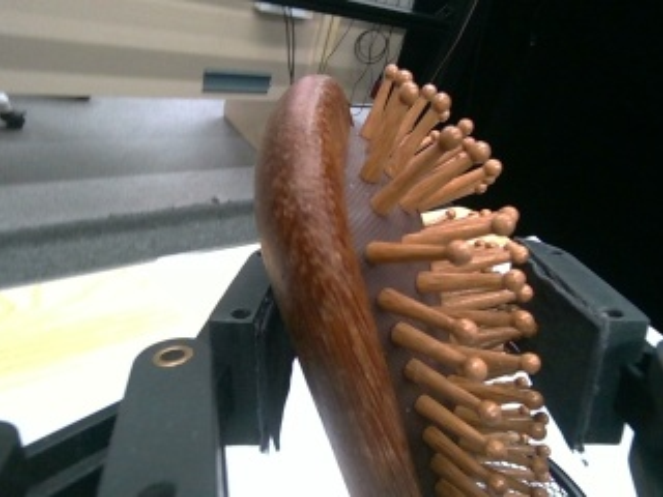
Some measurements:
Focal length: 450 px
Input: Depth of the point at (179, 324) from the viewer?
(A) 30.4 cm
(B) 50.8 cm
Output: A
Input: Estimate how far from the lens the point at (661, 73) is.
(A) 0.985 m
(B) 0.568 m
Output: A
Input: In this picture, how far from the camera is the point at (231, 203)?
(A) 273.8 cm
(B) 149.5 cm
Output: B
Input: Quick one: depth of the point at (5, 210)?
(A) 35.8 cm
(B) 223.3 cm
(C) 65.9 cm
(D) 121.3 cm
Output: D
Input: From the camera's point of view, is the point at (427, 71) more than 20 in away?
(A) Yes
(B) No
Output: A
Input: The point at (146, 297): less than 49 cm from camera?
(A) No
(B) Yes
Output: B
